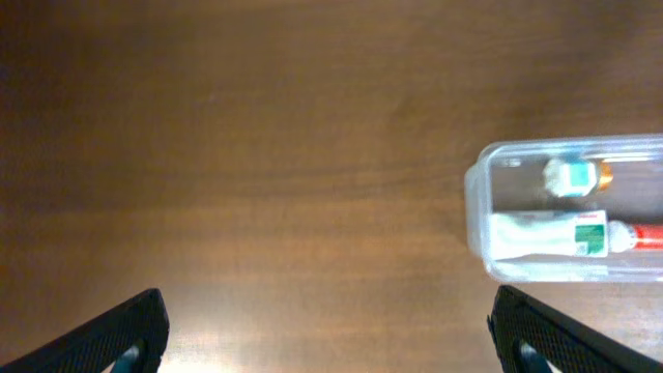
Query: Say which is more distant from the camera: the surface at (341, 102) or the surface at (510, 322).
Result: the surface at (341, 102)
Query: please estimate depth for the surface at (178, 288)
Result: 45.8cm
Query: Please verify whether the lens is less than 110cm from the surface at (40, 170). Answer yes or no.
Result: yes
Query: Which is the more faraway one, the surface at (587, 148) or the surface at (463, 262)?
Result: the surface at (463, 262)
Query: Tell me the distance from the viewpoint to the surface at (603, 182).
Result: 36.5cm
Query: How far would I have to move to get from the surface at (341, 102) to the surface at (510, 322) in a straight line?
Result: 39.3cm
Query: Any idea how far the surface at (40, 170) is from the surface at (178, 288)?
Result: 28.0cm
